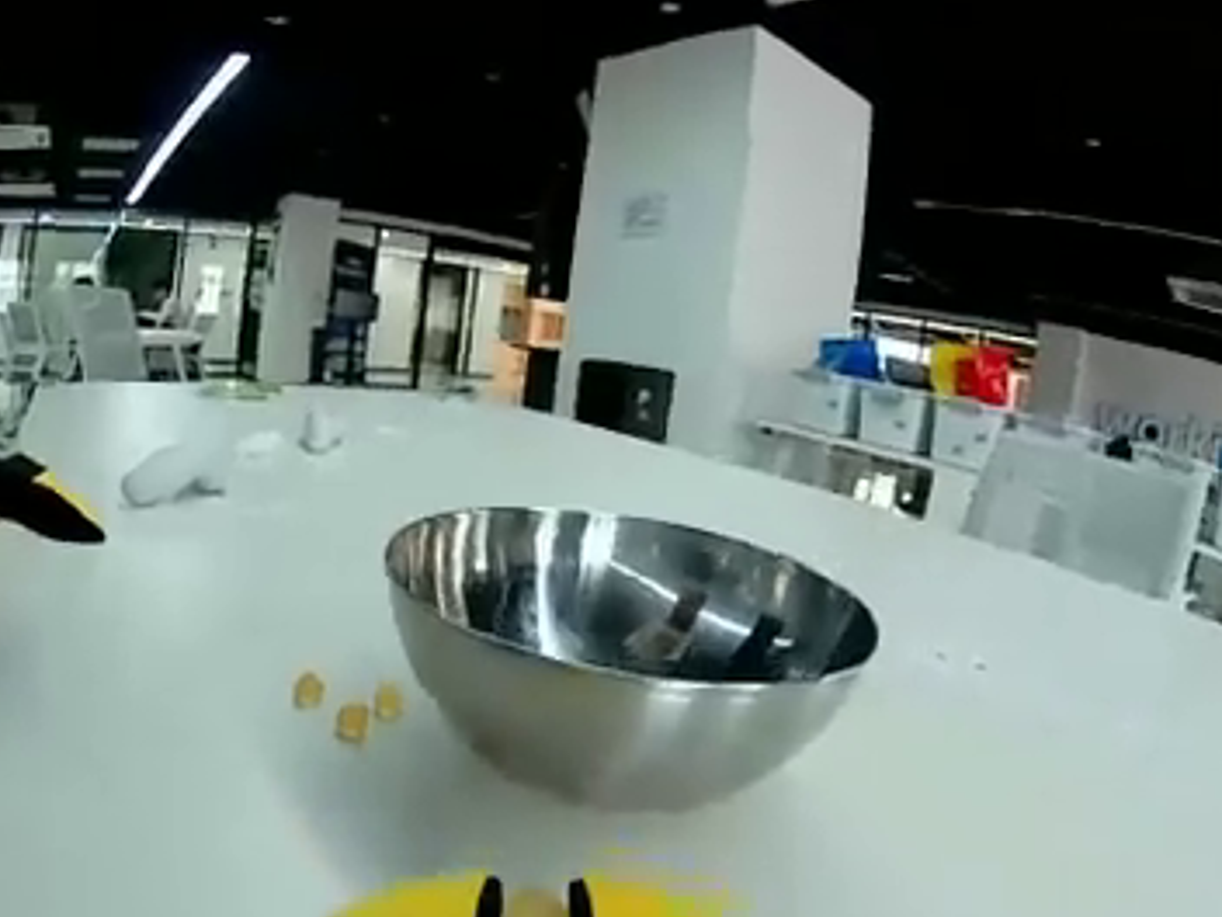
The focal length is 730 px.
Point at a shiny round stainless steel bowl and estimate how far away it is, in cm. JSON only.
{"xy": [564, 686], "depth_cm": 20.8}
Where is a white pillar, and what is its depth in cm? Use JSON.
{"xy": [727, 171], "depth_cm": 285.4}
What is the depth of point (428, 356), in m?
6.082
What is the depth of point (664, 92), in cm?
306.4
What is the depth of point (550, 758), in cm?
22.8
